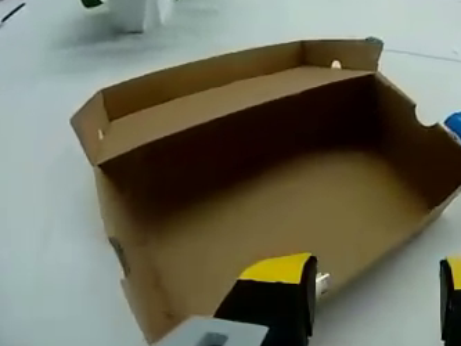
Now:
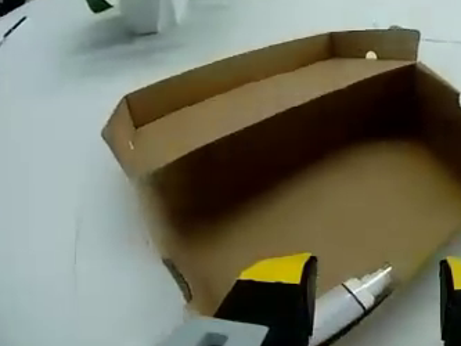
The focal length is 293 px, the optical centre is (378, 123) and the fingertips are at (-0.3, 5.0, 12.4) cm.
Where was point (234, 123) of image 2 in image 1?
[191, 120]
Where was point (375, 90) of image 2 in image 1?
[333, 99]
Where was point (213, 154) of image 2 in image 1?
[173, 150]
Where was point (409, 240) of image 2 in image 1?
[355, 248]
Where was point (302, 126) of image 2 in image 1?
[258, 130]
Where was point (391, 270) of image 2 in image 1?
[328, 277]
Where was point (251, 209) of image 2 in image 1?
[206, 208]
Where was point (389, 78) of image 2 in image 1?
[346, 87]
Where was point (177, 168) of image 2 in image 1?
[136, 159]
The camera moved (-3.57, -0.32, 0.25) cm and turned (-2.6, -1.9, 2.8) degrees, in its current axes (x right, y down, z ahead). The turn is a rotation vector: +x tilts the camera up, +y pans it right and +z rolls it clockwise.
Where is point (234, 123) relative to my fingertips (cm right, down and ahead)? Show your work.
In image 1: (191, 120)
Lens distortion: too large to triangulate
Depth ≈ 20.5 cm
Right of the camera ≈ -11.0 cm
Down from the camera ≈ 0.0 cm
From the fingertips = (right, down, depth) - fingertips = (-11.0, 0.0, 20.5) - (-0.3, 5.0, 12.4) = (-10.7, -5.0, 8.1) cm
Is that point where the fingertips would close? no
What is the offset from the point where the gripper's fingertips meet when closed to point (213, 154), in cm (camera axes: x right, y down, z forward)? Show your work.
In image 1: (173, 150)
Lens distortion: too large to triangulate
Depth ≈ 18.6 cm
Right of the camera ≈ -11.9 cm
Down from the camera ≈ 2.2 cm
From the fingertips = (right, down, depth) - fingertips = (-11.9, 2.2, 18.6) - (-0.3, 5.0, 12.4) = (-11.6, -2.8, 6.2) cm
Is that point where the fingertips would close? no
